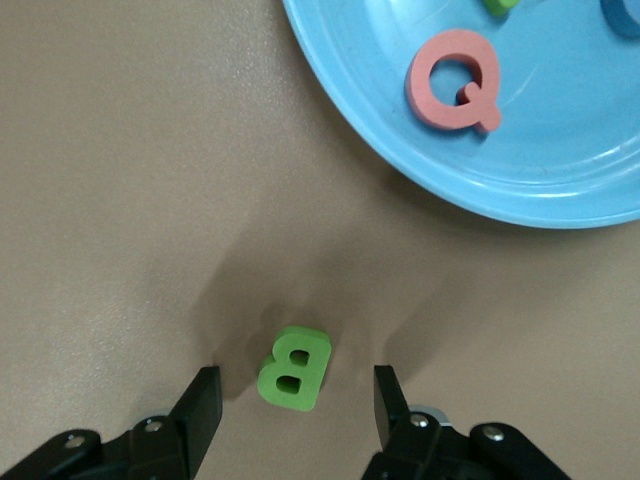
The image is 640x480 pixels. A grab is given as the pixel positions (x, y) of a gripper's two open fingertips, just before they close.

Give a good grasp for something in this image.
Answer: [[235, 348], [348, 375]]

